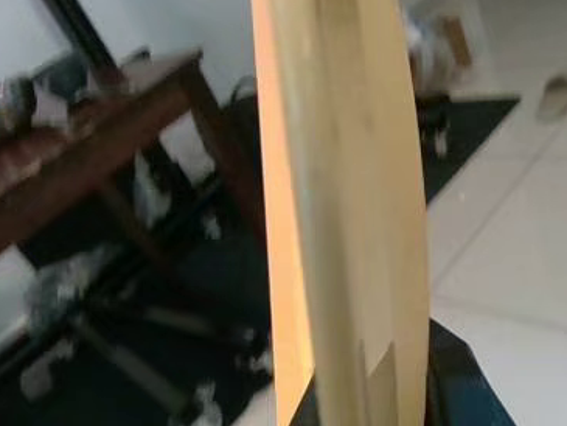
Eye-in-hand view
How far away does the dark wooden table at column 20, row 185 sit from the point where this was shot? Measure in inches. Depth: 31.7 in.
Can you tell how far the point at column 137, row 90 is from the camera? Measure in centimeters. Roughly 90.4 cm.
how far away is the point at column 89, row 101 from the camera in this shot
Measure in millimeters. Roughly 966 mm.
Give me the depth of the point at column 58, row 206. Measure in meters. It's about 0.843 m away.
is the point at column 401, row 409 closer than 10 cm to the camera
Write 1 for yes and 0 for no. 1
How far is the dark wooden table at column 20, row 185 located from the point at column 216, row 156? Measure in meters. I get 0.291 m.
